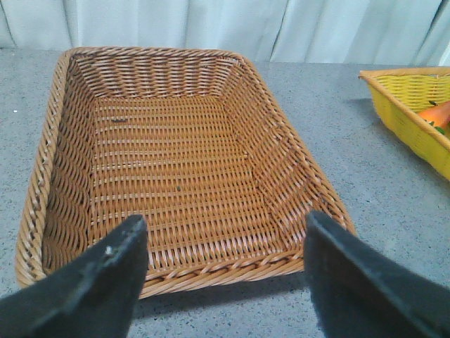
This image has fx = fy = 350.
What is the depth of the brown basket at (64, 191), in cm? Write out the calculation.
True size ~ 24.3 cm
Opposite edges: (33, 169), (326, 179)
Size in pixels = sqrt((326 - 33)**2 + (179 - 169)**2) = 293 px
Depth = focal length * true size / size in pixels = 350 * 24.3 / 293 = 29.0 cm
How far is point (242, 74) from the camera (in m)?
0.464
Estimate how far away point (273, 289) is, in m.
0.298
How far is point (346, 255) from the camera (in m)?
0.084
